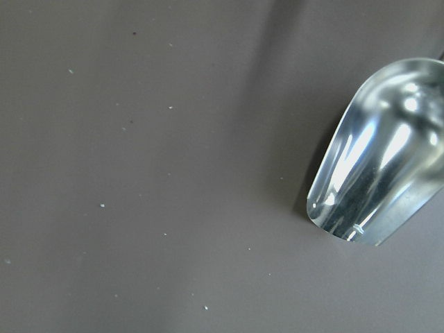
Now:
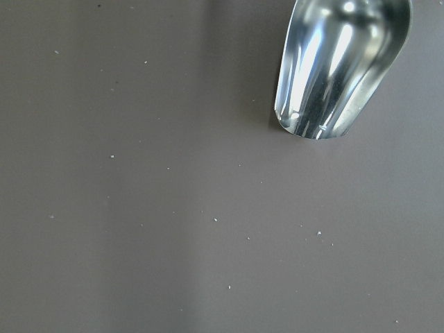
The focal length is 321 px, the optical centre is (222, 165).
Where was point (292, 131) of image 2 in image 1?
[319, 223]
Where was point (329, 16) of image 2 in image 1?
[386, 111]
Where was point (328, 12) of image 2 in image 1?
[386, 105]
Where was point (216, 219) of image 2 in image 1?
[206, 307]
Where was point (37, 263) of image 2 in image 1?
out of view
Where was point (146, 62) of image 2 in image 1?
[170, 107]
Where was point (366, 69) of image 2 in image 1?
[418, 178]
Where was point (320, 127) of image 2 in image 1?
[355, 227]
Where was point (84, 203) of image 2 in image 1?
[53, 254]
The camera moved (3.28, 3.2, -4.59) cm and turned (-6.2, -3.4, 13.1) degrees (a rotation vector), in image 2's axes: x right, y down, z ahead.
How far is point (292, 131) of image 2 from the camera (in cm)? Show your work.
Match in image 1: (319, 223)
Lens distortion: small
With the camera's turn undone = (319, 223) rotated by (6.2, 3.4, -13.1) degrees = (346, 163)
Disparity in x = 346 - 292 = 54 px
Pixels from centre = 346 - 222 = 124 px
Depth = (focal length · move right - pixels from centre · move ahead) / disparity = (321 · 3.28 - 124 · (-4.59)) / 54 = (1052.88 - (-569.16)) / 54 = 1622.04 / 54 = 30.0 cm
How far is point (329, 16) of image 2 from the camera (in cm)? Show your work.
Match in image 1: (386, 111)
Lens distortion: small
With the camera's turn undone = (386, 111) rotated by (6.2, 3.4, -13.1) degrees = (394, 32)
Disparity in x = 394 - 329 = 65 px
Pixels from centre = 394 - 222 = 172 px
Depth = (focal length · move right - pixels from centre · move ahead) / disparity = (321 · 3.28 - 172 · (-4.59)) / 65 = (1052.88 - (-789.48)) / 65 = 1842.36 / 65 = 28.3 cm
